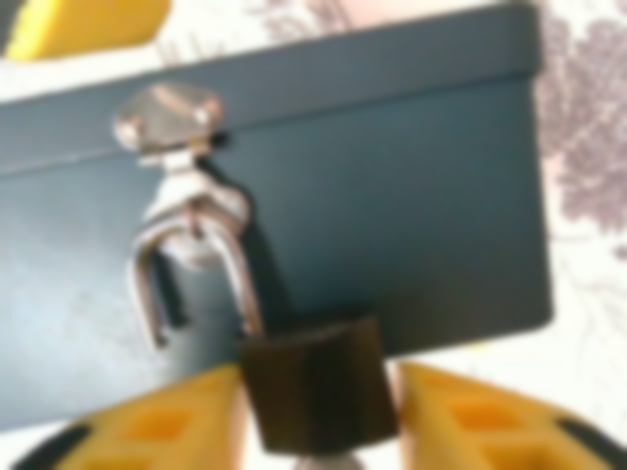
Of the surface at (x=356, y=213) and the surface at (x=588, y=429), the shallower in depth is the surface at (x=588, y=429).
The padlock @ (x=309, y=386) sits 3.0 in from the camera.
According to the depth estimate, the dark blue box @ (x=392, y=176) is 3.3 in from the camera.
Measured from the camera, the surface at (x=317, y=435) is 3.2 in away.
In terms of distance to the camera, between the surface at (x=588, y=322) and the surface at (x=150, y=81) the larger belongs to the surface at (x=588, y=322).
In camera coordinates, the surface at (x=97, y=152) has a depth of 3.2 in.
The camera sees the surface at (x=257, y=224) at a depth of 3.3 in.
